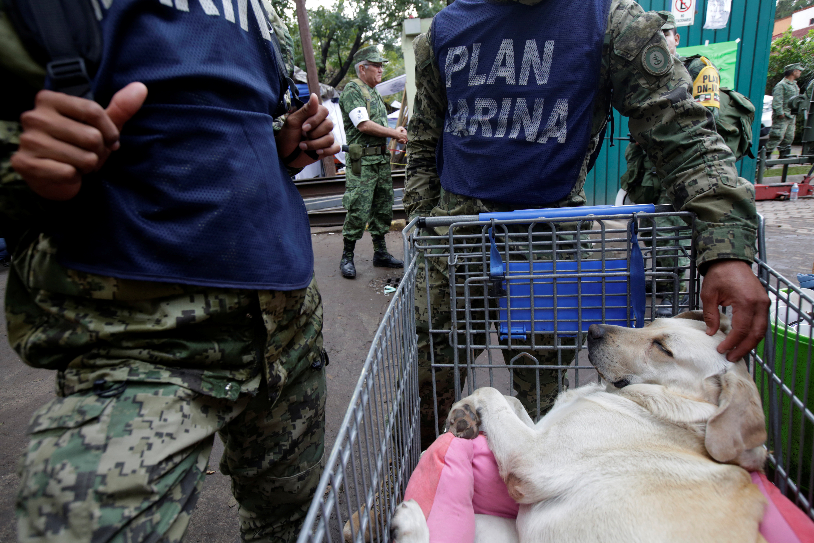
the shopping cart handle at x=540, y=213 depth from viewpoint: 39.8 in
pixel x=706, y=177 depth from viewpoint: 38.6 in
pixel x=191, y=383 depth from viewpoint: 27.9 in
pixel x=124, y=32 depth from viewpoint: 26.6 in
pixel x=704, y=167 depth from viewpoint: 38.9 in
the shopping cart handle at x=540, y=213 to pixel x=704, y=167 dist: 11.8 in
